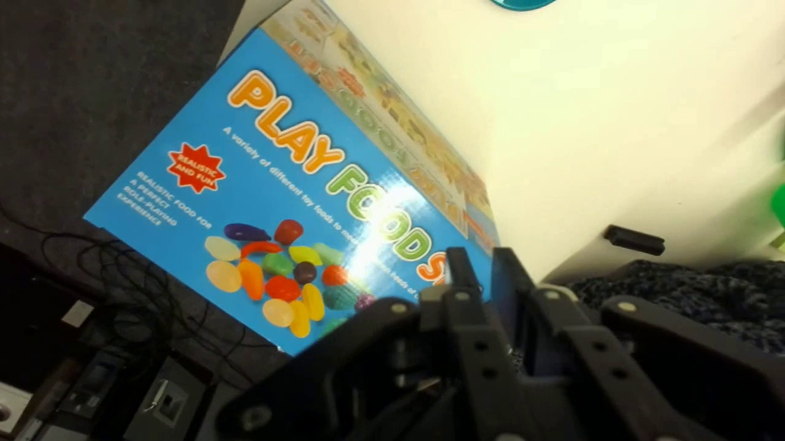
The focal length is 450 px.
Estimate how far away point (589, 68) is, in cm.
44.3
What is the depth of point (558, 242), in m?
0.570
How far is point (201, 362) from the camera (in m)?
2.237
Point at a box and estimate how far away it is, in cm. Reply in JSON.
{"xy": [301, 155], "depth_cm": 30.1}
